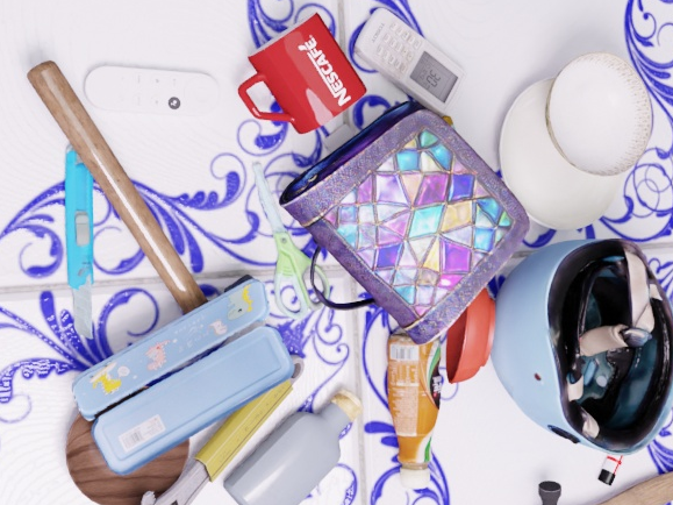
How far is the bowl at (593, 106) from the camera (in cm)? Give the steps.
Opposite edges: (600, 52), (601, 176)
True span across the view ≈ 14.3 cm
Span in the image = √((601 − 600)² + (176 − 52)²) = 124 px
Focal length ≈ 1070 px
Distance from the camera = focal length × true span / span in the image = 1070 × 14.3 / 124 = 123.4 cm
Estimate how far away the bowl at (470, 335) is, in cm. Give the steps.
Opposite edges: (480, 291), (469, 379)
True span across the view ≈ 9.8 cm
Span in the image = √((480 − 469)² + (379 − 291)²) = 89 px
Distance from the camera = focal length × true span / span in the image = 1070 × 9.8 / 89 = 117.8 cm
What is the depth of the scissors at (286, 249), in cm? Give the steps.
Opposite edges: (262, 165), (288, 316)
True span across the view ≈ 16.3 cm
Span in the image = √((288 − 262)² + (316 − 165)²) = 153 px
Distance from the camera = focal length × true span / span in the image = 1070 × 16.3 / 153 = 114.0 cm
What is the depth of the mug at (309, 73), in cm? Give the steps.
Opposite edges: (252, 114), (344, 53)
True span across the view ≈ 11.5 cm
Span in the image = √((344 − 252)² + (114 − 53)²) = 110 px
Distance from the camera = focal length × true span / span in the image = 1070 × 11.5 / 110 = 111.9 cm
